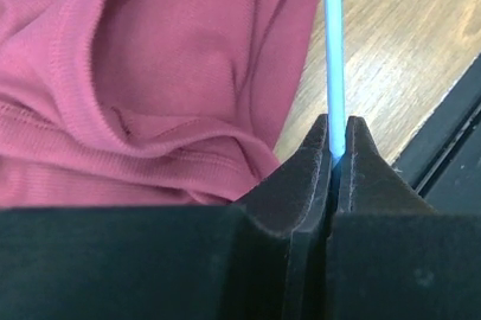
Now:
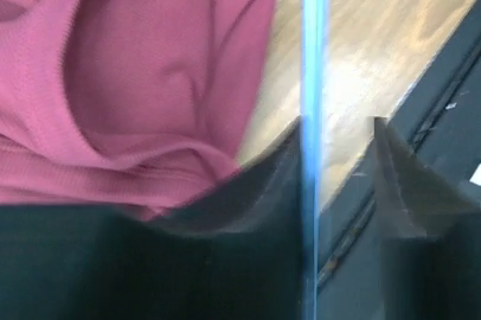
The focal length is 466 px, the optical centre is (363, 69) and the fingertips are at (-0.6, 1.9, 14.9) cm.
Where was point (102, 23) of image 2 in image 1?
[141, 0]
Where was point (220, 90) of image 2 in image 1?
[262, 76]
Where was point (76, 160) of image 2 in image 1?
[103, 146]
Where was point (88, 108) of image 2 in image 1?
[124, 87]
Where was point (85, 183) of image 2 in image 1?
[121, 164]
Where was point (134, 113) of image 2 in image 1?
[171, 95]
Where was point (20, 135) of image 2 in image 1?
[54, 116]
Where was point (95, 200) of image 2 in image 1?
[132, 182]
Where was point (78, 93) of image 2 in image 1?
[114, 72]
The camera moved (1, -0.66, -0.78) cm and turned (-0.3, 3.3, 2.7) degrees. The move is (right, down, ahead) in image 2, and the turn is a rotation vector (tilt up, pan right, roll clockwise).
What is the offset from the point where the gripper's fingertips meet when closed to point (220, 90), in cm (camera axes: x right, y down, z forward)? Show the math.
In image 1: (262, 76)
Lens distortion: small
Without the rotation = (262, 76) rotated by (0.3, -3.3, -2.7) degrees = (234, 79)
Parallax in x = 234 - 220 = 14 px
Pixels from centre = 234 - 363 = -129 px
Depth = (focal length · move right - pixels from centre · move ahead) / parallax = (466 · 1 - (-129) · (-0.78)) / 14 = (466 - 100.62) / 14 = 365.38 / 14 = 26.1 cm
Right of the camera = (x - centre x) · depth / focal length = (220 - 363) · 26.1 / 466 = -8.0 cm
Down from the camera = (y - centre y) · depth / focal length = (90 - 69) · 26.1 / 466 = 1.2 cm
Offset = (right, down, depth) - fingertips = (-8.0, 1.2, 26.1) - (-0.6, 1.9, 14.9) = (-7.4, -0.7, 11.2) cm
Between the fingers? no
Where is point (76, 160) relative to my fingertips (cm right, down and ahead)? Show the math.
In image 1: (103, 146)
Lens distortion: small
Without the rotation = (103, 146) rotated by (0.3, -3.3, -2.7) degrees = (71, 159)
Parallax in x = 71 - 76 = -5 px, too small to triangulate
Depth by eye ≈ 18.0 cm
Right of the camera = (x - centre x) · depth / focal length = (76 - 363) · 18.0 / 466 = -11.1 cm
Down from the camera = (y - centre y) · depth / focal length = (160 - 69) · 18.0 / 466 = 3.5 cm
Offset = (right, down, depth) - fingertips = (-11.1, 3.5, 18.0) - (-0.6, 1.9, 14.9) = (-10.5, 1.6, 3.1) cm
Between the fingers? no
